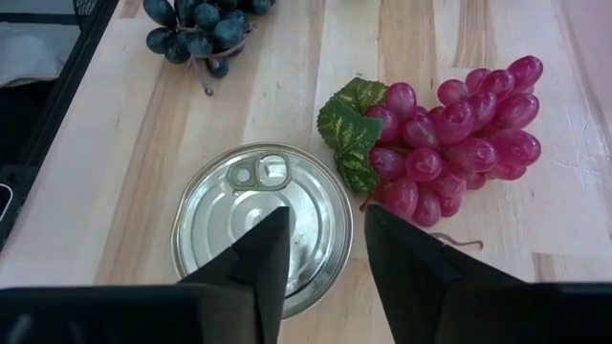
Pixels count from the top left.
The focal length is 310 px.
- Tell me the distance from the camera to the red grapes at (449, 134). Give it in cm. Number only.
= 15.3
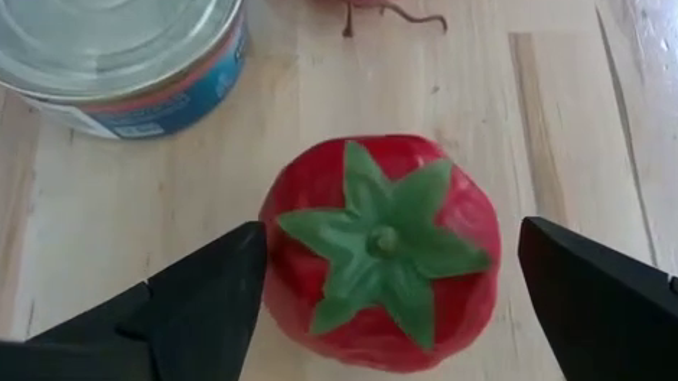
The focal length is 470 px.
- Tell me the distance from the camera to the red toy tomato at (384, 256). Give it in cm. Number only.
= 10.5
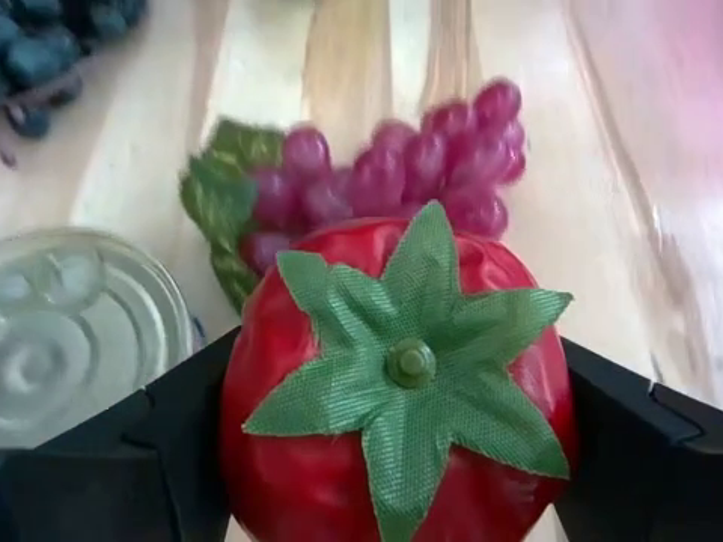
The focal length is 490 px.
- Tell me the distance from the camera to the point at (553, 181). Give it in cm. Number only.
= 21.0
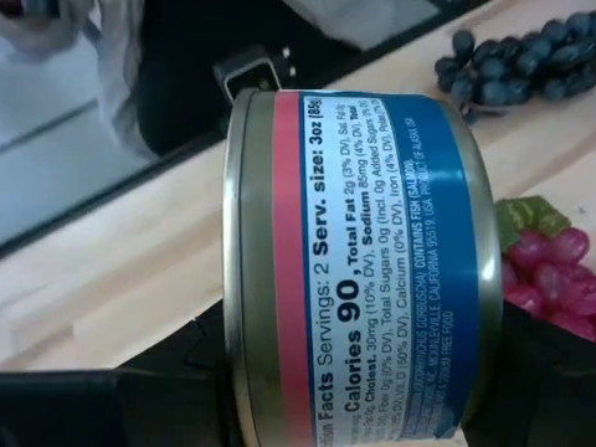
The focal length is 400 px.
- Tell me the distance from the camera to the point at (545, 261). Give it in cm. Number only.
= 19.5
